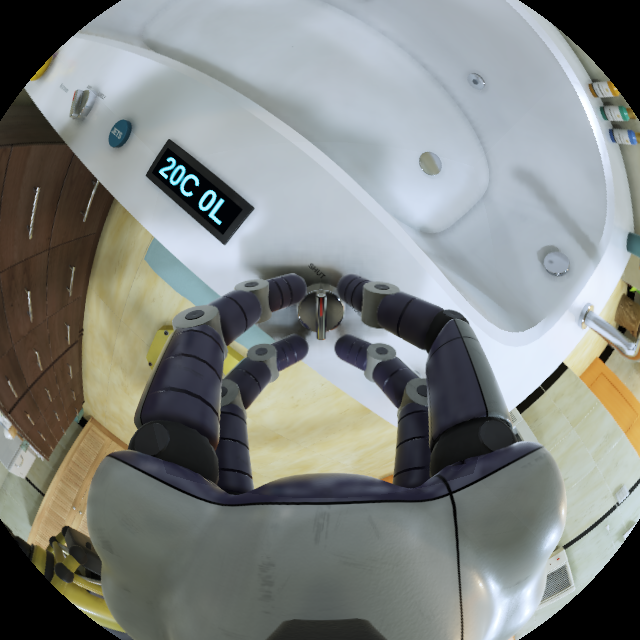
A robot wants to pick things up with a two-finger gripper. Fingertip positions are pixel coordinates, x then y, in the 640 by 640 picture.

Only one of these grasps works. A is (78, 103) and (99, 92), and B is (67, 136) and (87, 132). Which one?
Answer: A

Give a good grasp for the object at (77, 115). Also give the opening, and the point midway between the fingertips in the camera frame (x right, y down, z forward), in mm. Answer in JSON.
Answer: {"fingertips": [[79, 128], [93, 81]], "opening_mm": 75, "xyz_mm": [-304, -281, 70]}

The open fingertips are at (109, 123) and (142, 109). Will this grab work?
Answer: No

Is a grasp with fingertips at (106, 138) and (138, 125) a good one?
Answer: Yes

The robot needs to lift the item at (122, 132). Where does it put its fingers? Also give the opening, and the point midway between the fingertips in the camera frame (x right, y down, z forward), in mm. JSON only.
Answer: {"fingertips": [[112, 156], [131, 111]], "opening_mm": 55, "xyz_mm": [-218, -204, 116]}

